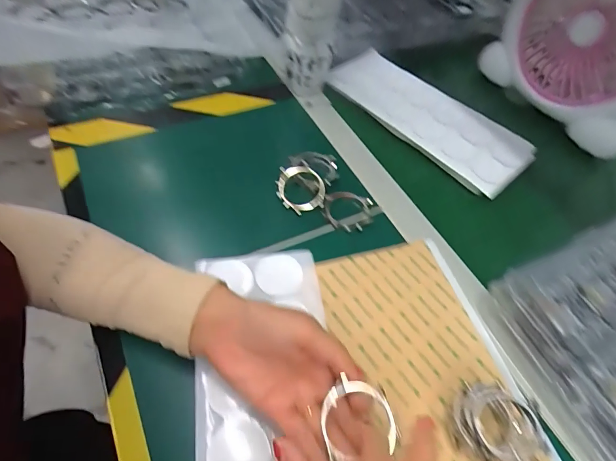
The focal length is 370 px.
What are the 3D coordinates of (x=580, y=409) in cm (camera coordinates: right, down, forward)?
(21.5, 14.1, 29.3)

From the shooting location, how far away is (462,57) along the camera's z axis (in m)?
0.669

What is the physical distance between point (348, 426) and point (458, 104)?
1.557ft

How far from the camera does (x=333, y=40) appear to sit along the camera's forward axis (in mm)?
506

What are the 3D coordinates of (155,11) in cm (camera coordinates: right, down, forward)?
(-23.6, -33.9, 57.3)

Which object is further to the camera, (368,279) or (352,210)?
(352,210)

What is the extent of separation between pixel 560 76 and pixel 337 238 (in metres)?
0.438

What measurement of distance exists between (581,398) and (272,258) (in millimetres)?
282

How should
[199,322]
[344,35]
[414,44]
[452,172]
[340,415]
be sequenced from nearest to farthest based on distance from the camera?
1. [340,415]
2. [199,322]
3. [452,172]
4. [344,35]
5. [414,44]

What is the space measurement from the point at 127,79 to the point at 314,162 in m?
0.263

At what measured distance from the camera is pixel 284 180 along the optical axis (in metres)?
0.419

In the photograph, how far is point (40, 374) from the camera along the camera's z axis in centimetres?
98.9

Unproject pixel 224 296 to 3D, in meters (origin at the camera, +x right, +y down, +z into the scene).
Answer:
(-0.062, 0.049, 0.275)

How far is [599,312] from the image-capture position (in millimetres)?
334

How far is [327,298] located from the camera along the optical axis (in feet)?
1.136

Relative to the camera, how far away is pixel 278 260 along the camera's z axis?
363 mm

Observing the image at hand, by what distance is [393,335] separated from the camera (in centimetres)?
33.0

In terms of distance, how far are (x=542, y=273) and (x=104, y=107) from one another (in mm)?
526

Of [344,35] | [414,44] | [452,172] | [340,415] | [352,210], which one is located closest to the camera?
[340,415]

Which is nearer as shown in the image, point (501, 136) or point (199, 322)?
point (199, 322)

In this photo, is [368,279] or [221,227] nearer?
[368,279]

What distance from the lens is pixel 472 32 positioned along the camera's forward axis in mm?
665

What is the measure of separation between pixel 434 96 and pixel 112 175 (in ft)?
1.603
